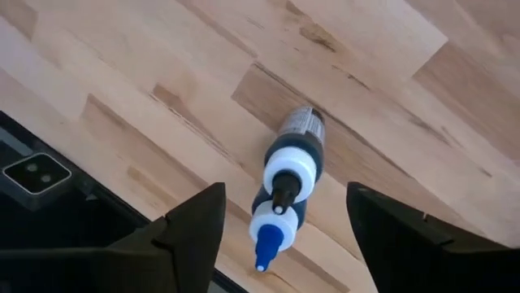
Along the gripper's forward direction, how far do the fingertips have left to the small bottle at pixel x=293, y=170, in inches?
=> That'd be 1.0 in.
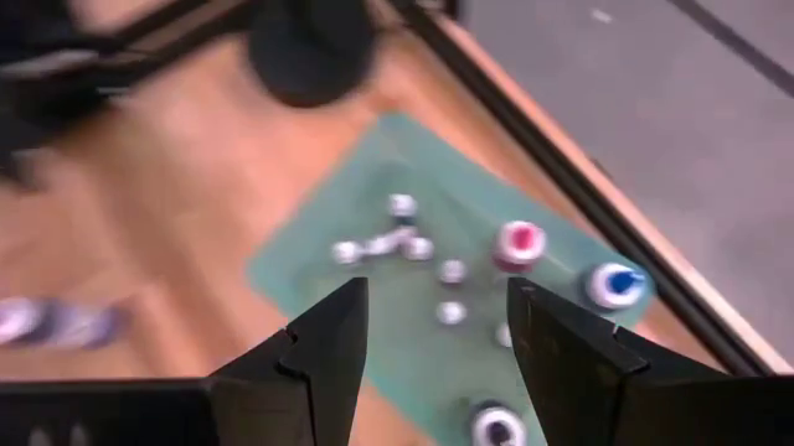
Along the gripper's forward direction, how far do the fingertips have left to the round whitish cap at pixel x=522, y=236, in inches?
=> That'd be 6.0 in.
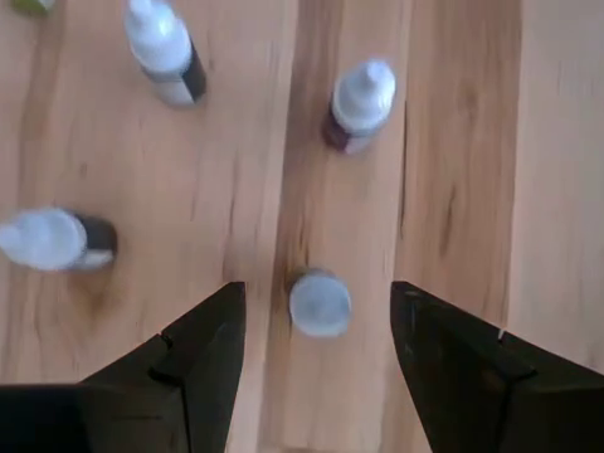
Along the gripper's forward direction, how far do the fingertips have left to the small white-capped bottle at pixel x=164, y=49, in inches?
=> That'd be 1.2 in.
